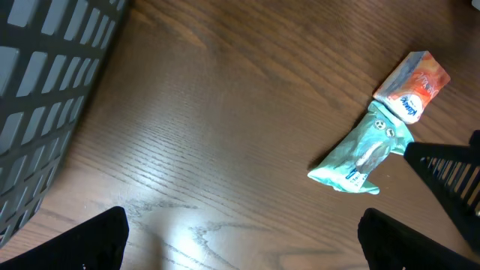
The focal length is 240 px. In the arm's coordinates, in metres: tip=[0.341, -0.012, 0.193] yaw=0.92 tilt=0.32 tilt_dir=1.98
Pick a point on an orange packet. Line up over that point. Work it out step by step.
Orange packet: pixel (412, 85)
Spot straight below the gripper: (214, 133)
Error right in the picture ≈ 0.226 m
Error up in the picture ≈ 0.059 m
Picture right, in the arm's axes = (cos(yaw), sin(yaw)) = (cos(0.92), sin(0.92)) = (0.606, 0.796)
Picture up, in the arm's axes = (-sin(yaw), cos(yaw)) = (-0.796, 0.606)
Move = error right × picture right + error up × picture up = 0.226 × (0.606, 0.796) + 0.059 × (-0.796, 0.606) = (0.090, 0.216) m
Goal = tip + move = (0.341, -0.012) + (0.090, 0.216) = (0.431, 0.204) m
Distance to move = √(0.090² + 0.216²) = 0.234 m
Lined up already (within 0.02 m)? 0.234 ≥ 0.02, so no
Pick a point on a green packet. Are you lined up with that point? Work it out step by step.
Green packet: pixel (380, 136)
Spot straight below the gripper: (214, 133)
Error right in the picture ≈ 0.191 m
Error up in the picture ≈ 0.001 m
Picture right, in the arm's axes = (cos(yaw), sin(yaw)) = (cos(0.92), sin(0.92)) = (0.606, 0.796)
Picture up, in the arm's axes = (-sin(yaw), cos(yaw)) = (-0.796, 0.606)
Move = error right × picture right + error up × picture up = 0.191 × (0.606, 0.796) + 0.001 × (-0.796, 0.606) = (0.115, 0.153) m
Goal = tip + move = (0.341, -0.012) + (0.115, 0.153) = (0.456, 0.141) m
Distance to move = √(0.115² + 0.153²) = 0.191 m
Lined up (within 0.02 m)? 0.191 ≥ 0.02, so no
